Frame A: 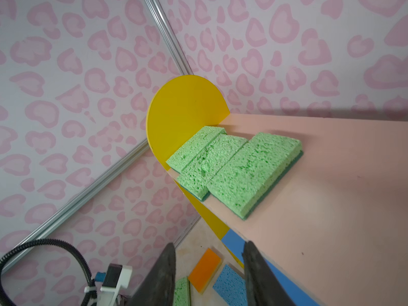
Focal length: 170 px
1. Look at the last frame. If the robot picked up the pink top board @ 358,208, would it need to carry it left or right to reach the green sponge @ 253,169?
left
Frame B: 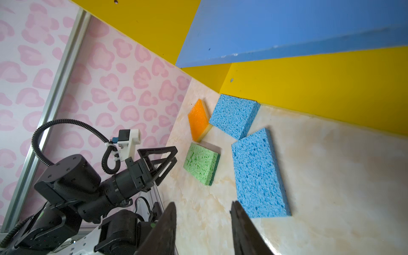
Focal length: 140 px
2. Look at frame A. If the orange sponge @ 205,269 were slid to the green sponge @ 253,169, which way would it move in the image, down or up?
up
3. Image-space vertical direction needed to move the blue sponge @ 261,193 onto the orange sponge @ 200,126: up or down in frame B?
up
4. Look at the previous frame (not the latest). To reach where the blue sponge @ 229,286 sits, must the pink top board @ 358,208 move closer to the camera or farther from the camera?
farther
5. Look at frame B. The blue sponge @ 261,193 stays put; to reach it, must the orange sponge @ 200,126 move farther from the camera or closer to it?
closer
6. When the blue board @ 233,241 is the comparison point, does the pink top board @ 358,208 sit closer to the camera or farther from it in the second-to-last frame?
closer
